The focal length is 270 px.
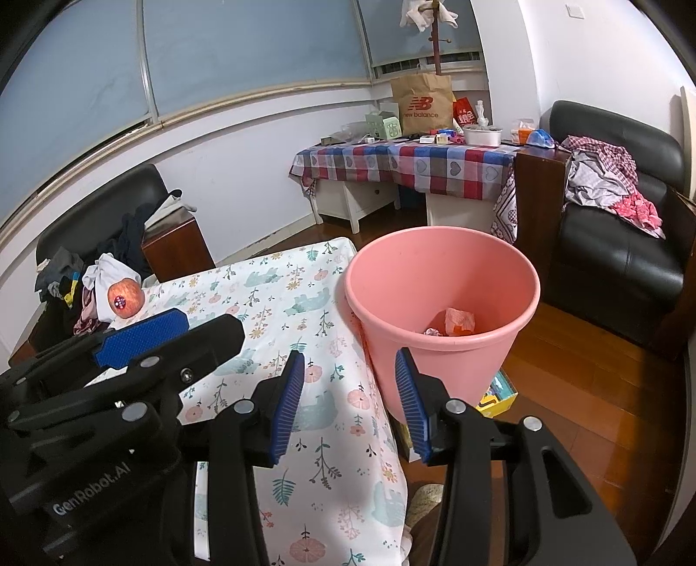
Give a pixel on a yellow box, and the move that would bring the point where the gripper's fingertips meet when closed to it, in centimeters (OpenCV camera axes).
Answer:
[500, 394], offset (25.6, 14.6, 24.7)

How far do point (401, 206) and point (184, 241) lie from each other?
1502mm

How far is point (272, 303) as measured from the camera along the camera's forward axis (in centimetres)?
36.3

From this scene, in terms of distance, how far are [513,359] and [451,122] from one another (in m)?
1.229

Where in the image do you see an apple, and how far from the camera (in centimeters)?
(125, 298), 38.2 centimeters

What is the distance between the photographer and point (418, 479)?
19.73 inches

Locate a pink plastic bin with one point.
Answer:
(444, 305)

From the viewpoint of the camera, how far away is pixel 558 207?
2.099 ft

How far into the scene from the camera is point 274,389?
0.091 meters

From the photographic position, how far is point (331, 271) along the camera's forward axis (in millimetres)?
381

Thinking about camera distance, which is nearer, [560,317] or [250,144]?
[560,317]

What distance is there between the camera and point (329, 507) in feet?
0.456

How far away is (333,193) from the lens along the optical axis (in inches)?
61.86

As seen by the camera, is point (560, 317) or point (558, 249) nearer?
point (558, 249)

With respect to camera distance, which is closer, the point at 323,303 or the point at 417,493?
the point at 323,303

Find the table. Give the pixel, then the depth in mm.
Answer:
[305, 314], 331 mm

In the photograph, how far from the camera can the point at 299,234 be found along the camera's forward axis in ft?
5.843

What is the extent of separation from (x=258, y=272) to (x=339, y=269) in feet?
0.480

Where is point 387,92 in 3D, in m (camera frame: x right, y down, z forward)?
(0.287, -1.474, 1.626)

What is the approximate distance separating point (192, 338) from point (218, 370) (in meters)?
0.224

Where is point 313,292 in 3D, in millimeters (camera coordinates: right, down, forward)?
(-48, 7, 364)
